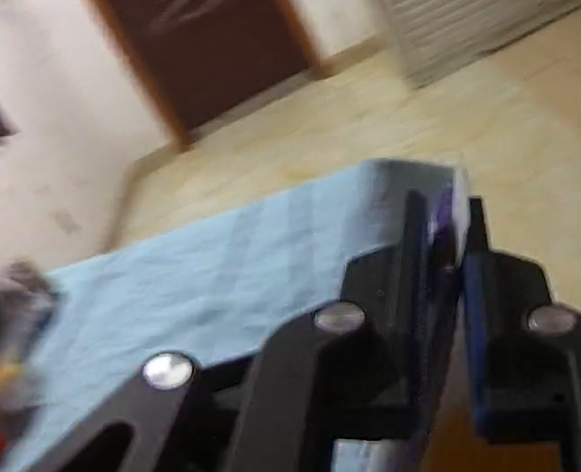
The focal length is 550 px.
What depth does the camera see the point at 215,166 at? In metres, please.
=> About 2.523m
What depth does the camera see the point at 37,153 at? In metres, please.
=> About 2.137m
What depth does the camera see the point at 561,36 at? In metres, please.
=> About 1.799m
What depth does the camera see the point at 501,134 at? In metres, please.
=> About 1.589m
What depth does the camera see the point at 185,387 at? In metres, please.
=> About 0.077m
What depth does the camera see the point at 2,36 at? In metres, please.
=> About 2.100m
